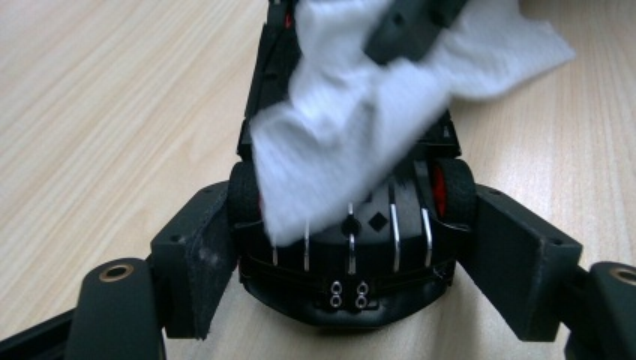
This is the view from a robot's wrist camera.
is pixel 366,294 nearer to camera compared to pixel 275,17
yes
What distance separates pixel 446,201 from the camera?
roughly 79 mm
Who's closer to the camera, pixel 146,47 or pixel 132,117?
pixel 132,117
Estimate the distance that separates pixel 122,17 and pixel 275,17.
roughly 171 mm
Work out how far pixel 146,47 is from pixel 519,300.
roughly 229 mm
